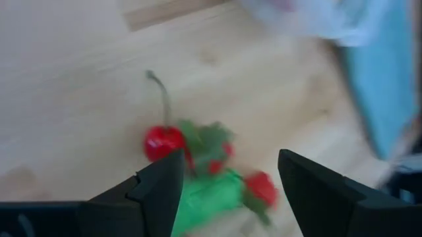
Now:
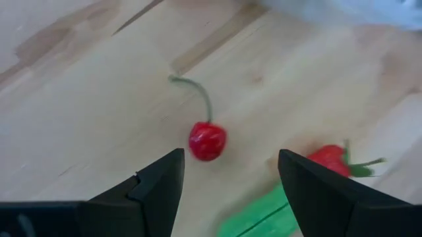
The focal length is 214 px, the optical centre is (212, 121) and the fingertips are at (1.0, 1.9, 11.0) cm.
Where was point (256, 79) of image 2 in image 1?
[208, 60]
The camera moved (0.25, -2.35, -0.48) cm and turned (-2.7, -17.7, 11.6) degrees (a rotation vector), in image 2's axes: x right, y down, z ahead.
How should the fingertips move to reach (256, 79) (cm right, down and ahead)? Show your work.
Same point in image 1: (208, 60)
Lens distortion: small
Corrected for the turn = (208, 60) rotated by (2.7, 17.7, -11.6) degrees = (262, 42)
Disparity in y = 42 - 79 = -37 px
Pixels from centre = 42 - 121 = -79 px
Depth = (focal length * move down - pixels from centre * move ahead) / disparity = (214 * (-2.35) - (-79) * (-0.48)) / (-37) = (-502.9 - 37.92) / (-37) = -540.82 / (-37) = 14.6 cm
Right of the camera = (x - centre x) * depth / focal length = (256 - 212) * 14.6 / 214 = 3.0 cm
Down from the camera = (y - centre y) * depth / focal length = (79 - 121) * 14.6 / 214 = -2.9 cm
Offset = (right, down, depth) - fingertips = (3.0, -2.9, 14.6) - (1.0, 1.9, 11.0) = (2.0, -4.8, 3.6) cm
Would the fingertips close on that exact spot? no
